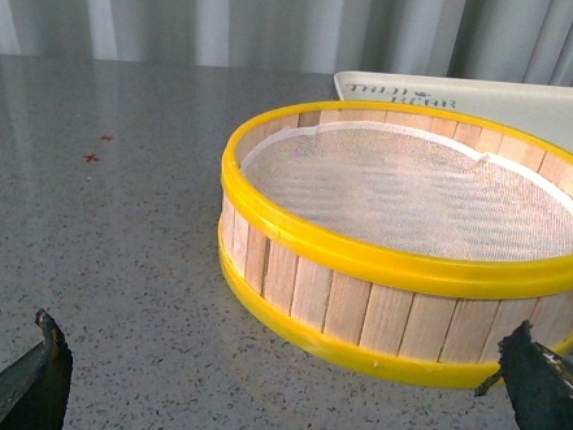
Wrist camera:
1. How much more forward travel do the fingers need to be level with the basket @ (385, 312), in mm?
about 101 mm
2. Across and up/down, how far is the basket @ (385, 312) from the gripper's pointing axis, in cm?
right by 6 cm, down by 7 cm
